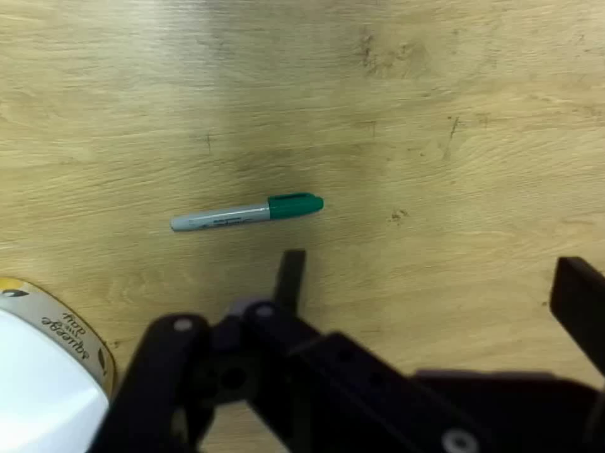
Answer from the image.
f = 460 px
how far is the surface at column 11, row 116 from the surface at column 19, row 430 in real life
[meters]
Approximately 0.304m

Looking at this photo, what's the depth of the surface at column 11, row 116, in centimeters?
Approximately 37.7cm

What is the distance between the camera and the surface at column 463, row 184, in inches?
Approximately 19.2in

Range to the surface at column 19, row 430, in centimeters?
Approximately 47.1cm

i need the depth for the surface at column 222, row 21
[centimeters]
Approximately 38.3cm

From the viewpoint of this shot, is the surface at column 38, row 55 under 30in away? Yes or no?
Yes

